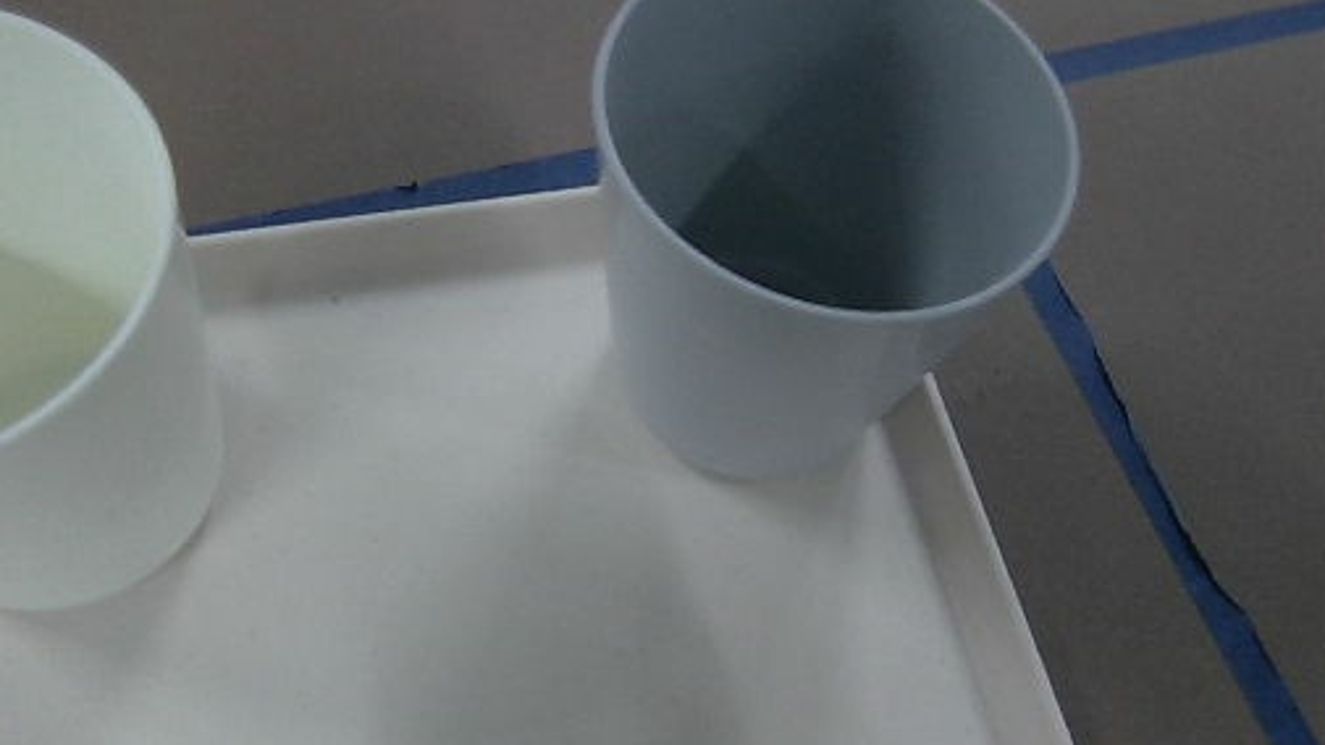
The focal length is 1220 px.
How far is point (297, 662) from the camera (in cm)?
22.4
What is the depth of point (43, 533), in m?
0.18
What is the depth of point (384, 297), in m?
0.26
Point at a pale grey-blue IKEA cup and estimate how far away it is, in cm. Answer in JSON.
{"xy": [840, 140], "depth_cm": 23.7}
